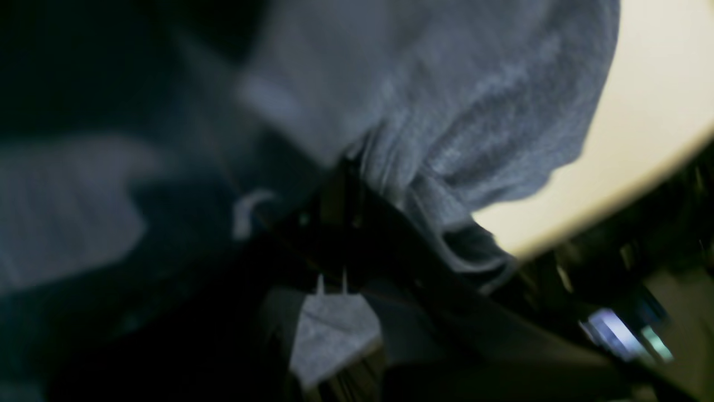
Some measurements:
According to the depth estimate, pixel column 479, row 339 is 51 millimeters from the camera.
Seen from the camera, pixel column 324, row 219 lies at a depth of 94 millimeters.
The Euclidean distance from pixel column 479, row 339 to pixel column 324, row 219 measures 55 millimeters.
